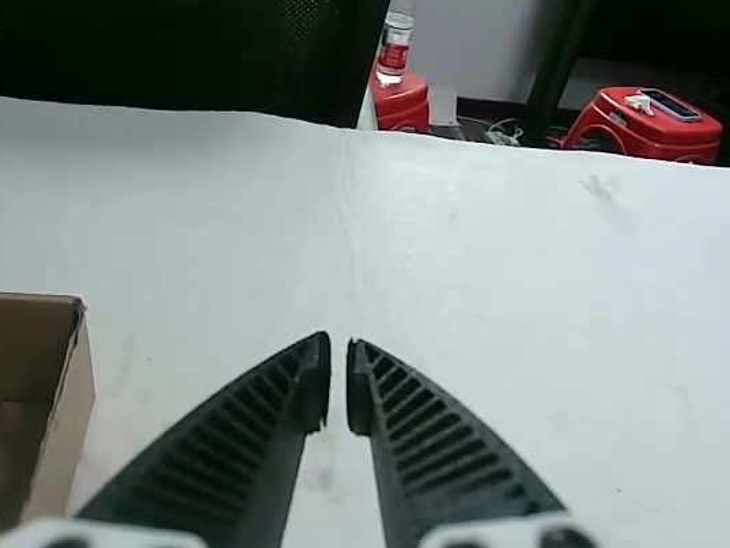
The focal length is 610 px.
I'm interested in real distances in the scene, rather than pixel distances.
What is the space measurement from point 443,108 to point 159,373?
6.327 feet

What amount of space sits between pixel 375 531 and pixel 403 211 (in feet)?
0.69

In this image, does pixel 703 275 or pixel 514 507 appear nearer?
pixel 514 507

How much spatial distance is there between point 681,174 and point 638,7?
164.4cm

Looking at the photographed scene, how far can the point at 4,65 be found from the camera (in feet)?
1.59

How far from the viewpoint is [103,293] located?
11.26 inches

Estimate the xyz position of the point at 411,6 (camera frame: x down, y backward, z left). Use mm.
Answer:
(-583, -1333, -101)

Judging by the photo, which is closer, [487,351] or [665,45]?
[487,351]

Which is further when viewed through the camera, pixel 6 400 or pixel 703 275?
pixel 703 275

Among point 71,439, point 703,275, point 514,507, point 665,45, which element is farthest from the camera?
point 665,45

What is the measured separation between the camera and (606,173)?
1.557 ft

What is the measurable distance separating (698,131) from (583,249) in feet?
4.13

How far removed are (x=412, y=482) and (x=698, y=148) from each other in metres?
1.61

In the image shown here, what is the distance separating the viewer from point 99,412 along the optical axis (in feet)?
0.78

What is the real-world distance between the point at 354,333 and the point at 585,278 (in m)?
0.15

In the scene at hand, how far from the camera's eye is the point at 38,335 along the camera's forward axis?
8.39 inches

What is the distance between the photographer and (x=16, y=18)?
462 mm

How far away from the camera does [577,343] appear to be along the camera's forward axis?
0.32 meters

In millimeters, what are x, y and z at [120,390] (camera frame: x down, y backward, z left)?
(47, -246, 98)

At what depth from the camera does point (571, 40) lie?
1.89 m

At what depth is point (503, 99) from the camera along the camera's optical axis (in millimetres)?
2182

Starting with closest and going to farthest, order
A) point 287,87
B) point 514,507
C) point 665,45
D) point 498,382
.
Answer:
point 514,507, point 498,382, point 287,87, point 665,45

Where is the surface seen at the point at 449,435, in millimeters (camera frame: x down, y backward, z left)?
(26, -100, -14)
